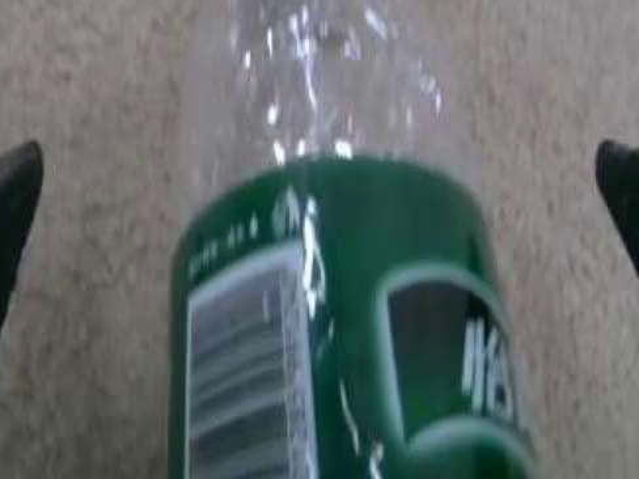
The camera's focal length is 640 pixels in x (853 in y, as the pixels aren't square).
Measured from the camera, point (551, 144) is 195 mm away.
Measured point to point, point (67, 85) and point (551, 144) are 138 mm apart.
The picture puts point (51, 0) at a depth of 154 mm.
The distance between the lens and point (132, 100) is 155 mm.
